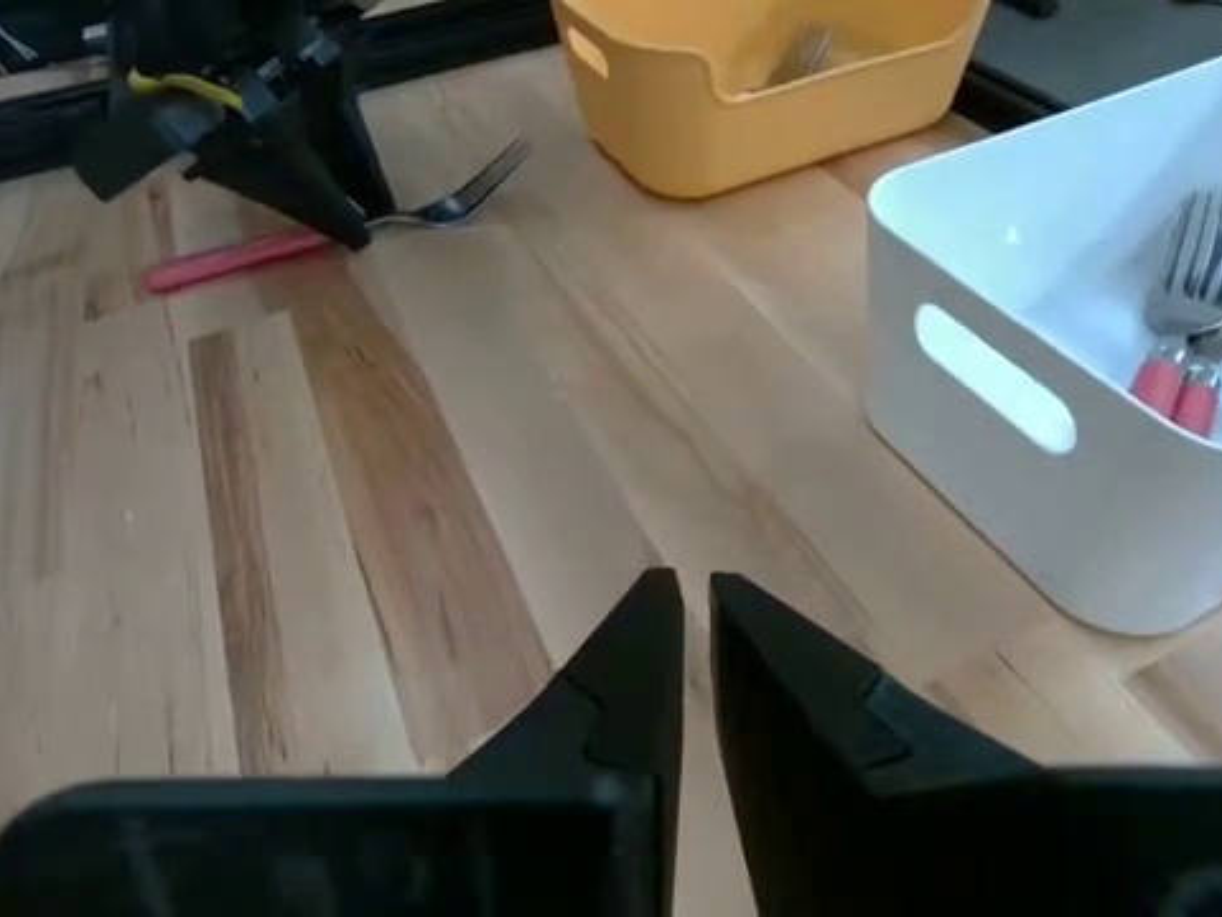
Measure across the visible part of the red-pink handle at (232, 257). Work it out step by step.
True size ≈ 8.4 cm
Edges: (143, 283), (317, 233)
Apparent size = sqrt((317 - 143)^2 + (283 - 233)^2) = 181 px
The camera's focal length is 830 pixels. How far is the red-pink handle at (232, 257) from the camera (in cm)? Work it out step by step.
Depth = focal length * true size / apparent size = 830 * 8.4 / 181 = 38.5 cm
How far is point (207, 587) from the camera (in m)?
0.264
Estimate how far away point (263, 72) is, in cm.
34.8
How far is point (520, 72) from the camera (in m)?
0.528
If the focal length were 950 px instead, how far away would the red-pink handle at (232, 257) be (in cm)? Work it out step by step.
Depth = focal length * true size / apparent size = 950 * 8.4 / 181 = 44.1 cm
